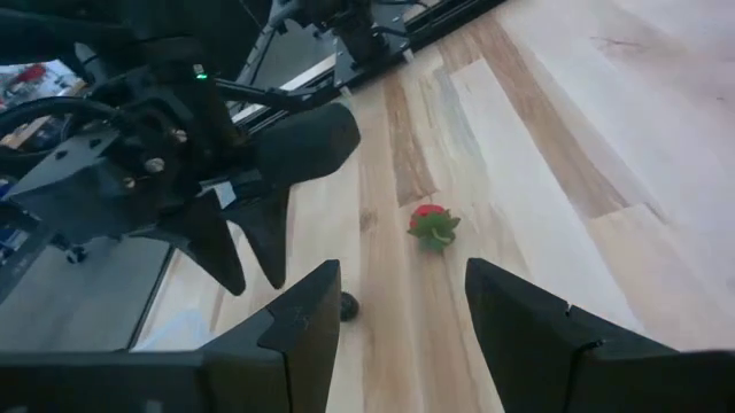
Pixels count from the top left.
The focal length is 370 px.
- viewer distance to point 510,116: 35.3 centimetres.
- viewer distance to point 47,40: 15.3 centimetres.
- viewer distance to point 376,103: 50.5 centimetres.
- viewer distance to point 464,356: 23.7 centimetres.
- viewer distance to point 454,297: 26.7 centimetres.
- viewer distance to point 324,221: 40.2 centimetres.
